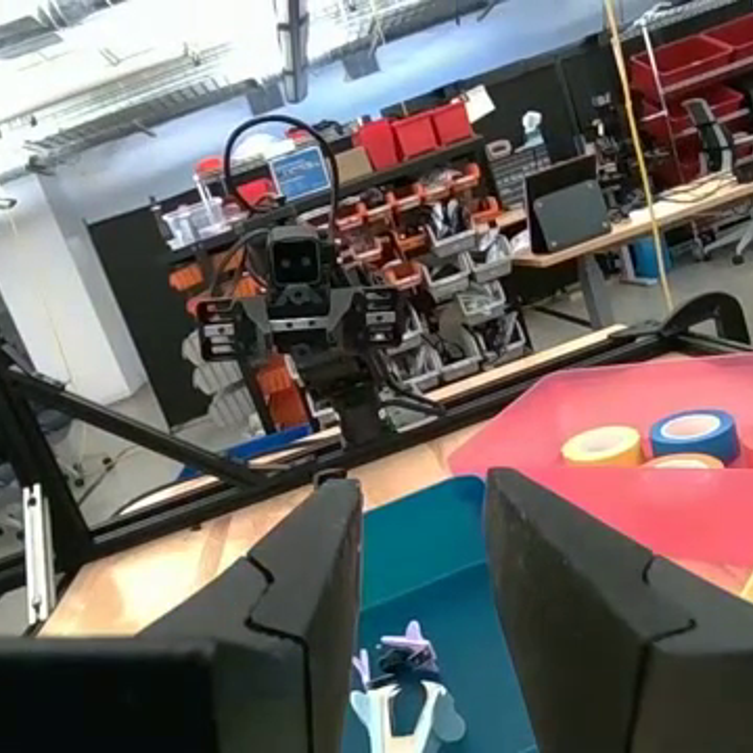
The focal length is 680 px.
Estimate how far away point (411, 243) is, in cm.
242.2
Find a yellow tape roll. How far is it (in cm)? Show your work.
Pixel: (609, 446)
Endpoints: (563, 446), (641, 446)
Apparent span = 641 - 563 = 78 px
Physical span ≈ 6.2 cm
Distance from the camera = focal length · physical span / apparent span = 680 · 6.2 / 78 = 54.1 cm
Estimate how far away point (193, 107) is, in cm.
450.9
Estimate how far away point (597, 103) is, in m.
4.64
